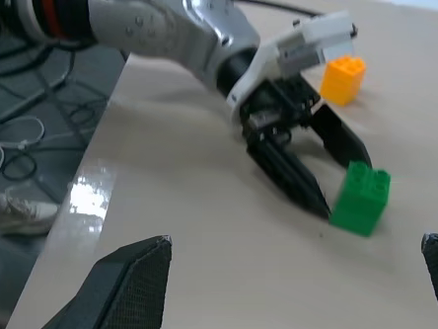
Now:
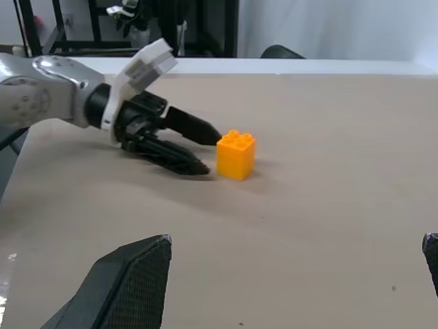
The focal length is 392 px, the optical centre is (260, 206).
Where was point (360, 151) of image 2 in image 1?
out of view
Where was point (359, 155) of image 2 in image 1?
out of view
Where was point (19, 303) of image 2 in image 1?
[123, 164]
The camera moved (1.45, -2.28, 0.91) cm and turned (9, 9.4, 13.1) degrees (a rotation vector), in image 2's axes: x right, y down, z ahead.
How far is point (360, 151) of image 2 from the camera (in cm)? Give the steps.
Same point in image 1: out of view, so can't triangulate
Estimated depth ≈ 49.3 cm
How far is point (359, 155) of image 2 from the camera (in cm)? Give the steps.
Same point in image 1: out of view, so can't triangulate
Estimated depth ≈ 48.5 cm
